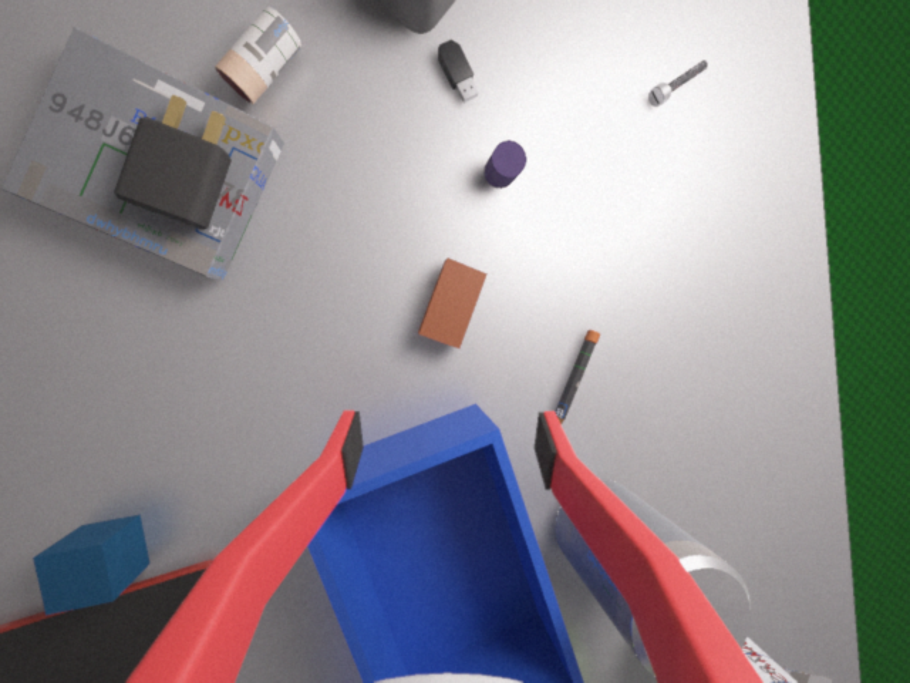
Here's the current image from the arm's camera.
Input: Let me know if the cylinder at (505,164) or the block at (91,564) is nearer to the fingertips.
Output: the cylinder
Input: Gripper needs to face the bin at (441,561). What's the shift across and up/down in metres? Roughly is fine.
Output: 0.01 meters to the left / 0.17 meters down
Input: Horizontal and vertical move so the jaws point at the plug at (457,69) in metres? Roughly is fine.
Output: 0.01 meters to the right / 0.16 meters up
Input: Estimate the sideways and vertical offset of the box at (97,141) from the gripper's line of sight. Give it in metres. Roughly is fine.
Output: 0.21 meters to the left / 0.12 meters up
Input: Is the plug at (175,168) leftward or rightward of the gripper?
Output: left
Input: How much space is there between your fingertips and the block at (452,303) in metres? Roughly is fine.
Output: approx. 0.12 meters
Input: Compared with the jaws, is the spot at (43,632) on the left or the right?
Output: left
